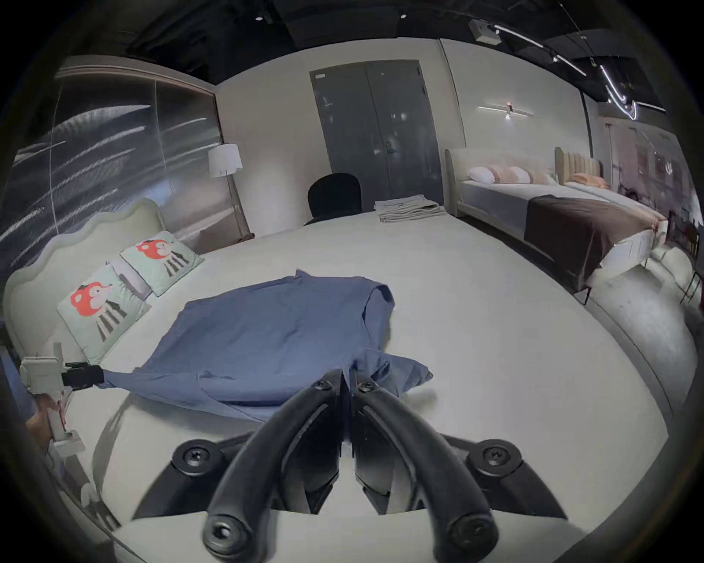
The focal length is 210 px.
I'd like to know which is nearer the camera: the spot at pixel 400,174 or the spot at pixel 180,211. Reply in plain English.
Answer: The spot at pixel 180,211 is the nearer one.
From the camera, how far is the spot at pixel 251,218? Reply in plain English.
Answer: It's 260 centimetres away.
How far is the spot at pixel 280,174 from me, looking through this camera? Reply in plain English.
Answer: Approximately 237 centimetres.
